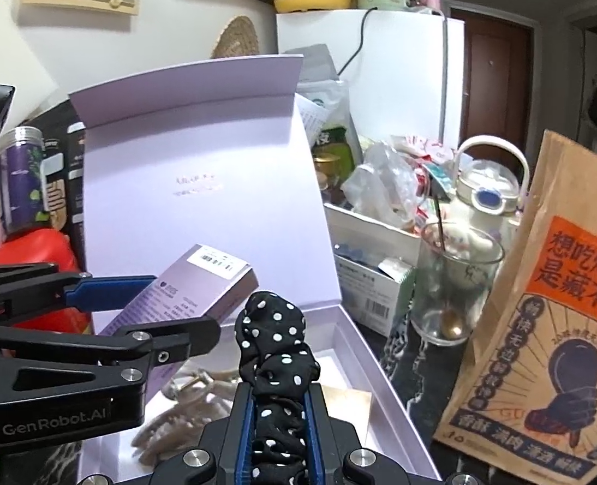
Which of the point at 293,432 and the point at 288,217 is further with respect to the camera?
the point at 288,217

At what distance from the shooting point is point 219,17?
0.715 meters

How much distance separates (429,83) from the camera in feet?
2.555

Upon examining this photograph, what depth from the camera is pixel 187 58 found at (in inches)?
25.73

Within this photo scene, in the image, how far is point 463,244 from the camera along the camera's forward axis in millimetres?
347

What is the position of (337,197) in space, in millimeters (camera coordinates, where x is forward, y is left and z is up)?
(456, -53, 63)

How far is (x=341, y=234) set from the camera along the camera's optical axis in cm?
35.9

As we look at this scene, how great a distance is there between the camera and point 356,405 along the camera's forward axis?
21.7 cm

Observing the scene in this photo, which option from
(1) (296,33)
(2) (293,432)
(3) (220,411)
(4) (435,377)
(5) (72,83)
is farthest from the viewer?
(1) (296,33)

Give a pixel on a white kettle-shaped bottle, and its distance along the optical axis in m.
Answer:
(488, 188), 0.336 m

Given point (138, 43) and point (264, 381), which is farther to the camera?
point (138, 43)

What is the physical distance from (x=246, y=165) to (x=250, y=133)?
3.6 centimetres

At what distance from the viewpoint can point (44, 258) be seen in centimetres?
21.3

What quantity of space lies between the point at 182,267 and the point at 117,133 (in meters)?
0.205

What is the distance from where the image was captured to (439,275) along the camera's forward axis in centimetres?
30.7

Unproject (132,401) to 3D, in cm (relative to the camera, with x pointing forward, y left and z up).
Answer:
(8.7, 5.2, -4.8)

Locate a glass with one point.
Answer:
[450, 286]

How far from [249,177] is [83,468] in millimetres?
274

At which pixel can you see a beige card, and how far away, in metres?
(349,401), 0.220 metres

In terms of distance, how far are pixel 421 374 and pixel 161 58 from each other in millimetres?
707
